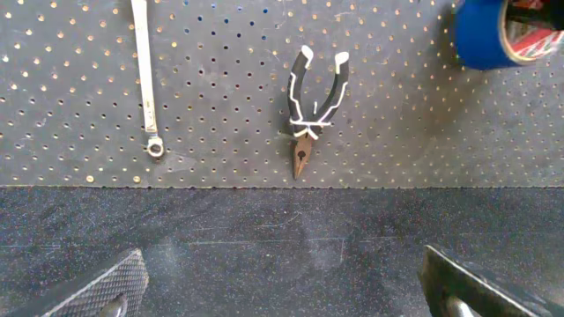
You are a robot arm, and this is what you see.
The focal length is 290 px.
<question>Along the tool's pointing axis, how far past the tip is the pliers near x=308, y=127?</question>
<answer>23 centimeters.</answer>
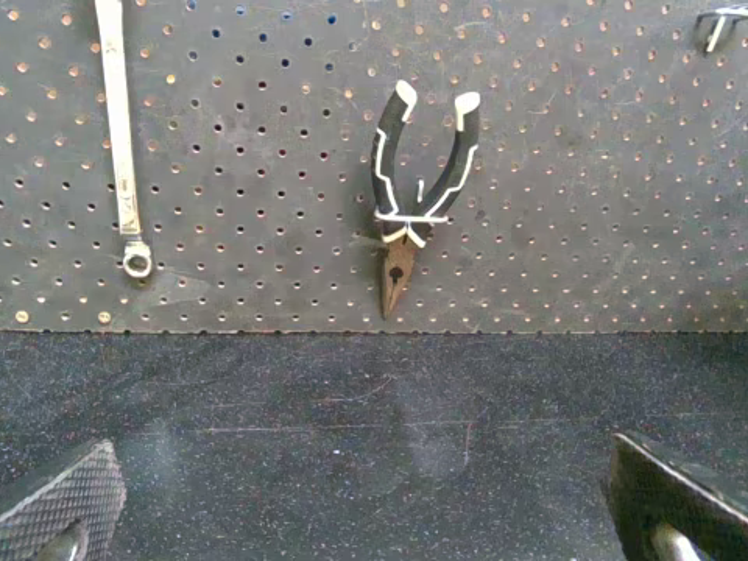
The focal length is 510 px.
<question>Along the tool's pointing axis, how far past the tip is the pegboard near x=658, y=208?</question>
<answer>30 centimeters.</answer>
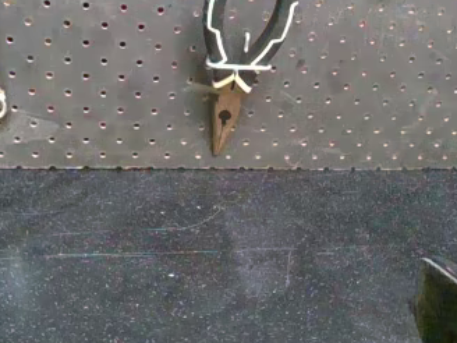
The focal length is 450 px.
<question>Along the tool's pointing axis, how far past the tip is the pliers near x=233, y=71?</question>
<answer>23 centimeters.</answer>
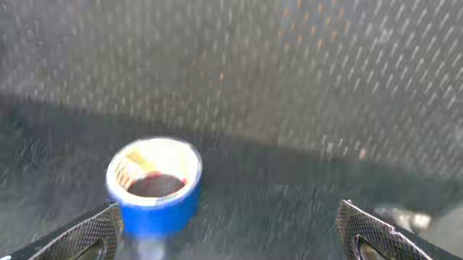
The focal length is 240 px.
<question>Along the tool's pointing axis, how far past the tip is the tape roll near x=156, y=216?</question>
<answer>7 centimeters.</answer>
